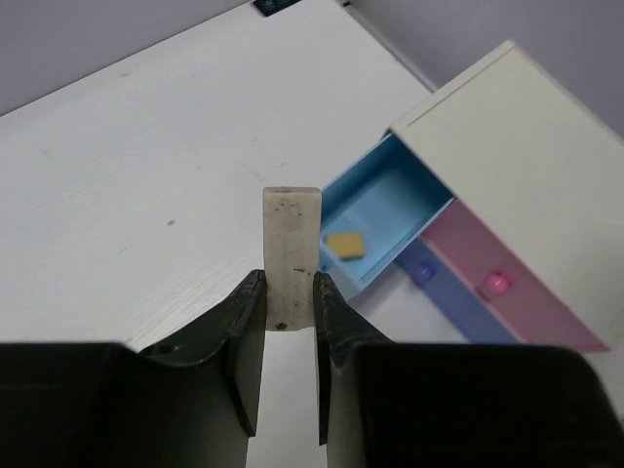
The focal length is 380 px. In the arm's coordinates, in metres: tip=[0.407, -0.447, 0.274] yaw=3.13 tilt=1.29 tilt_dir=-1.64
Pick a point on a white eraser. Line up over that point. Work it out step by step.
White eraser: at (292, 244)
Spot straight below the gripper: (290, 280)
Offset right in the picture: about -0.003 m
Offset up in the picture: about 0.008 m
Picture right, in the arm's axes = (cos(yaw), sin(yaw)) = (cos(3.13), sin(3.13)) = (-1.000, 0.012)
Picture up, in the arm's axes = (-sin(yaw), cos(yaw)) = (-0.012, -1.000)
Move = offset right * picture right + offset up * picture up = -0.003 * (-1.000, 0.012) + 0.008 * (-0.012, -1.000) = (0.003, -0.008) m
New position = tip + move = (0.407, -0.447) + (0.003, -0.008) = (0.410, -0.455) m
Distance to move = sqrt(0.003^2 + (-0.008)^2) = 0.009 m
Lined up before the move (within 0.02 m)? 0.009 < 0.02, so yes
